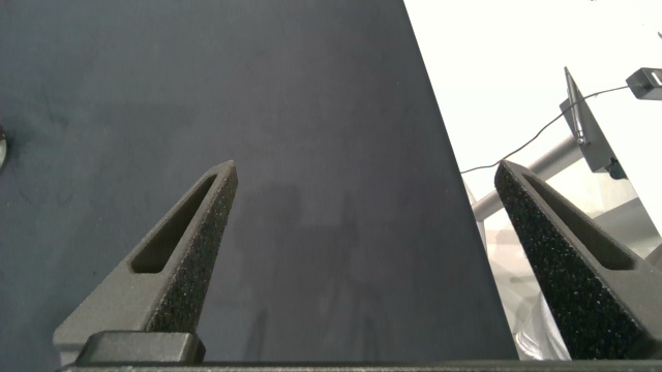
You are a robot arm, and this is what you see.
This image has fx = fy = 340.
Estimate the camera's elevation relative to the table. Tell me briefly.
It's 35.3 cm up.
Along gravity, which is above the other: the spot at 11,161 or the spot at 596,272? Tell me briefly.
The spot at 596,272 is higher.
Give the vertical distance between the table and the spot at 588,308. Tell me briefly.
It's 28.2 cm up.
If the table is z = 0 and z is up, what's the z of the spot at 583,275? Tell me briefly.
It's 28.4 cm up.
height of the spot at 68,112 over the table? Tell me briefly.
It's 0.0 cm up.
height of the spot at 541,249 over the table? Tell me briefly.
Its height is 27.1 cm.
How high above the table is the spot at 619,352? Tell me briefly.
Its height is 28.7 cm.
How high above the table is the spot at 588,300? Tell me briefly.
It's 28.3 cm up.
